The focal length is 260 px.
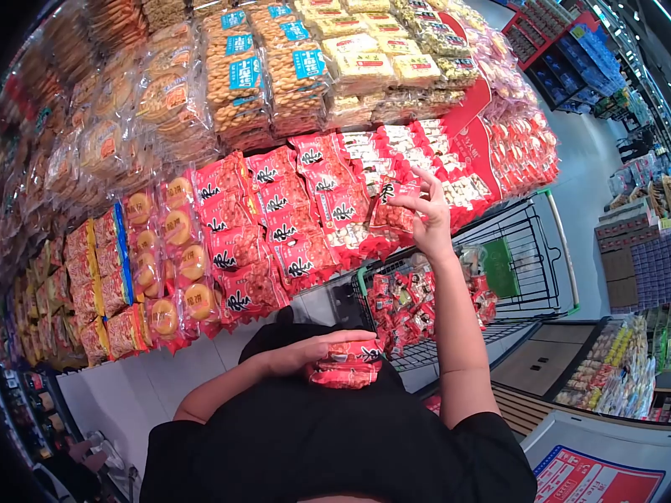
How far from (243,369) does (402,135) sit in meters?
0.57

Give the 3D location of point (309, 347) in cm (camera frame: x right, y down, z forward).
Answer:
(-3.4, 12.0, 30.4)

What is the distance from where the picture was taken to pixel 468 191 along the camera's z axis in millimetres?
515

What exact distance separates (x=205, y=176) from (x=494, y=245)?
1.09 m

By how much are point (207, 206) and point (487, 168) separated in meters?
0.59

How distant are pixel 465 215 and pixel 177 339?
622mm

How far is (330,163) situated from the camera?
0.48 m

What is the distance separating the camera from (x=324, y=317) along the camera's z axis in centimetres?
145.5

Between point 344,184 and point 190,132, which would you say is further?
point 344,184

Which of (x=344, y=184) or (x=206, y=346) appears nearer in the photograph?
(x=344, y=184)

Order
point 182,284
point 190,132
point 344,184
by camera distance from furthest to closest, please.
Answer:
1. point 344,184
2. point 182,284
3. point 190,132

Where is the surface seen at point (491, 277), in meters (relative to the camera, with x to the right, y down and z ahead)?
(0.694, 0.120, 0.993)

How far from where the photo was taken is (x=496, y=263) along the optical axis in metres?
0.97

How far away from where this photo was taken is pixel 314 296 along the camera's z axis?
1450 millimetres

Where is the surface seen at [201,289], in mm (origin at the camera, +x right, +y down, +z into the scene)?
(-210, 58, 357)

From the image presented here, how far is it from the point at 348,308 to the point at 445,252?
115.1 centimetres

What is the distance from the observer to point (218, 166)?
1.256ft

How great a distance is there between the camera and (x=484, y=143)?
1.578 ft

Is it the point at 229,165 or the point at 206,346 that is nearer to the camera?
the point at 229,165

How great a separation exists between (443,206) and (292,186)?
0.27m

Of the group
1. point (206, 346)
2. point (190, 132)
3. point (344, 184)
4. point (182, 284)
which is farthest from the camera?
point (206, 346)

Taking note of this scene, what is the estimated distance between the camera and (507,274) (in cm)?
92.4

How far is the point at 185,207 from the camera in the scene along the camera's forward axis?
0.35 metres
